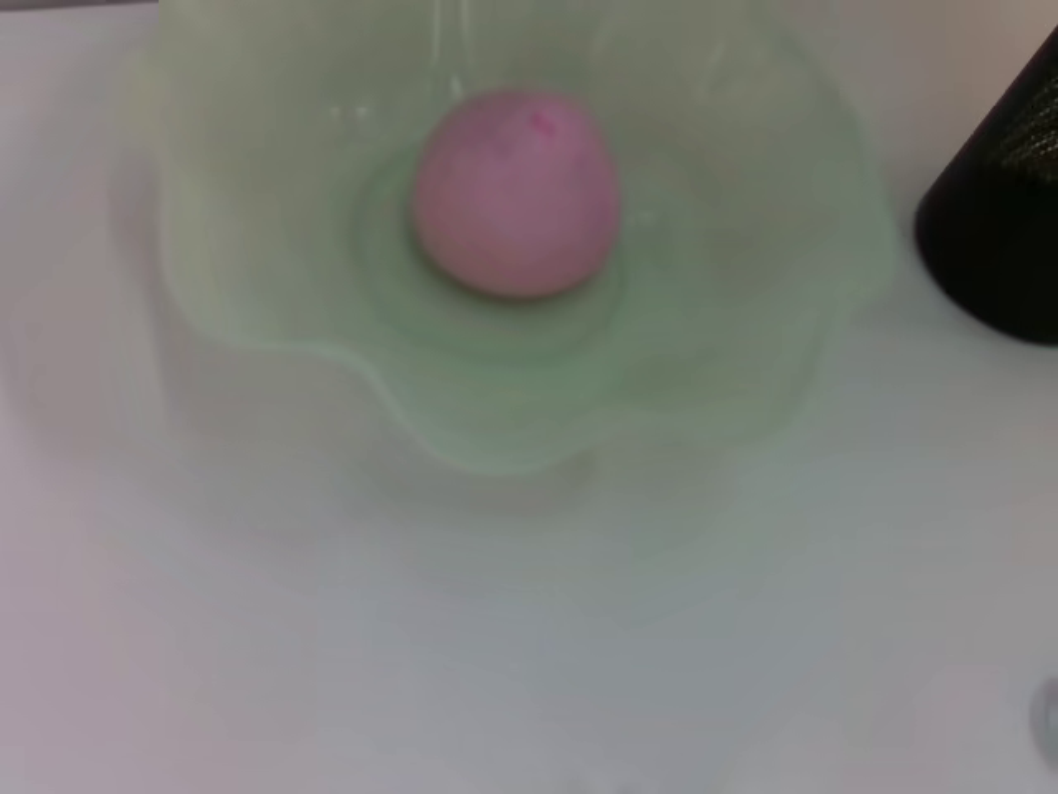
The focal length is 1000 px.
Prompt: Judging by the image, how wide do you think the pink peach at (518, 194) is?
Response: 6 cm, roughly.

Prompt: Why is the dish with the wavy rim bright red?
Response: It isn't red; it's pale green.

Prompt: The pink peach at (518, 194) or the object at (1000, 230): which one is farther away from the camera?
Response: The object at (1000, 230).

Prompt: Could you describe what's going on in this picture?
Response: A rounded pink object, a bit like a peach, sits in a pale green dish with a wavy edge. The dish rests on a plain whitish surface, and part of a black object shows at the right edge. The view is slightly blurry.

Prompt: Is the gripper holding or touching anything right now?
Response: No gripper is visible, and nothing appears to be held.

